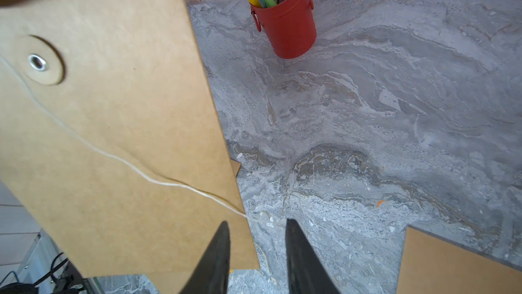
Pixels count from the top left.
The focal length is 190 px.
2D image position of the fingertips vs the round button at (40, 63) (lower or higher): lower
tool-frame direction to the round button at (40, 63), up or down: up
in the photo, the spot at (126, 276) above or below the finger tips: below
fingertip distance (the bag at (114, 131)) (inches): 4.0
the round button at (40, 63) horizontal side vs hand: left
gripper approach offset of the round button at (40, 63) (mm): 40
